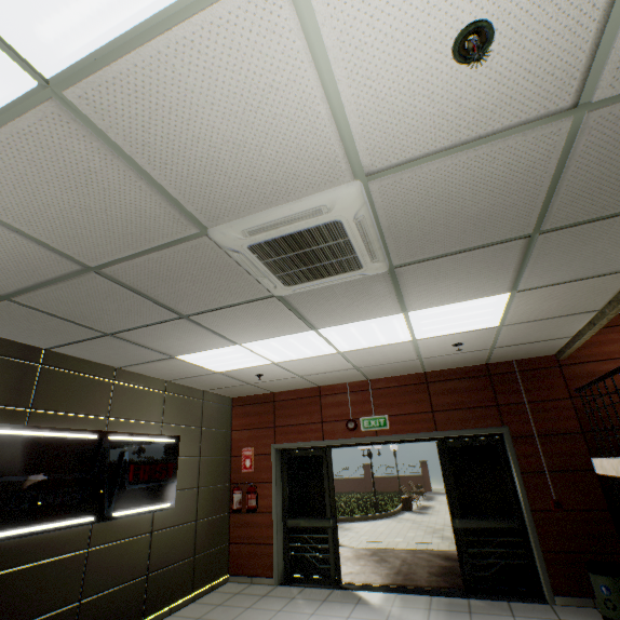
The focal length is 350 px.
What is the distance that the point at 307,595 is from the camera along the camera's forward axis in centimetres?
525

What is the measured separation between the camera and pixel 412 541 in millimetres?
10792

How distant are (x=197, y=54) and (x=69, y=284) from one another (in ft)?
7.08

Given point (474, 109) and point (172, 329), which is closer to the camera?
point (474, 109)

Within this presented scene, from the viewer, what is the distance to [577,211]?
2263 millimetres

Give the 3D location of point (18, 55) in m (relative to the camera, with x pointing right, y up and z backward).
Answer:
(-1.04, 0.91, -1.24)

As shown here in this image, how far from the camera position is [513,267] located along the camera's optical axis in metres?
2.88

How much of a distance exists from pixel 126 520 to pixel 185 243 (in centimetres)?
423

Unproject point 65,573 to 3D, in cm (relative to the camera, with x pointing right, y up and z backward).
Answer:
(-269, -289, -365)

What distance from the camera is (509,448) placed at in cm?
535

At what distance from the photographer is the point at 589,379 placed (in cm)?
534

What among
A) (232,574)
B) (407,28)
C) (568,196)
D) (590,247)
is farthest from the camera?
(232,574)

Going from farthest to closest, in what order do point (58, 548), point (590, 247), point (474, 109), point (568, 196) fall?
point (58, 548), point (590, 247), point (568, 196), point (474, 109)

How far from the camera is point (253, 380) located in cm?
604

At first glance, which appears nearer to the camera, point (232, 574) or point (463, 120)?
point (463, 120)

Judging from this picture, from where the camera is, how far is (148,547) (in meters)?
4.69

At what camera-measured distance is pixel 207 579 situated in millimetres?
5617

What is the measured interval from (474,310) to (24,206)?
3.81 m

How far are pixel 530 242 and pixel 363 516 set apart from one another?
52.5ft

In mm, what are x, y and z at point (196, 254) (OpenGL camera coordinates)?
(-799, 387, -2410)

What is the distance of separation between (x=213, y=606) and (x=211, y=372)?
3476 millimetres

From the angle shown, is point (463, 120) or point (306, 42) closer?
point (306, 42)

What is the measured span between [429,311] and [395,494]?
24.4 meters
